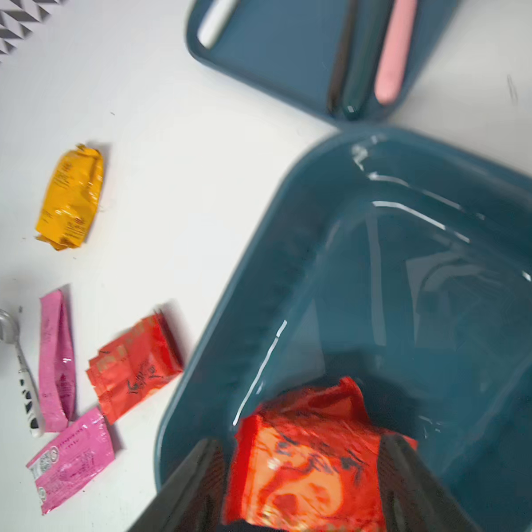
On which side of the gripper does the red bag at pixel <136, 364> appear in the picture, right or left?
left
gripper needs to line up with the plain pink sachet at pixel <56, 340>. which way should it move sideways, left or right?
left
